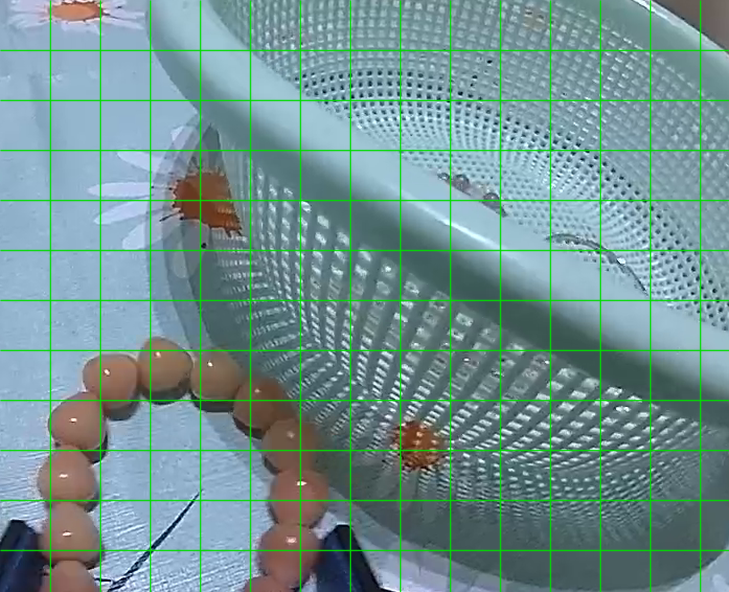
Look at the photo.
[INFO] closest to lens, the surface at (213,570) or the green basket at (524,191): The surface at (213,570).
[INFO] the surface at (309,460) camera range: 13.0 cm.
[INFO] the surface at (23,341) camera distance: 12.9 cm.
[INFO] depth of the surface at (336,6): 20.7 cm.
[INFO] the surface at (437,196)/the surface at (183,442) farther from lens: The surface at (183,442).
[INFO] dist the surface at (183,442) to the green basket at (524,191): 15.6 cm.
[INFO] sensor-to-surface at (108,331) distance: 14.0 cm.
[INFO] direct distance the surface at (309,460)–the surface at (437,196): 7.0 cm.
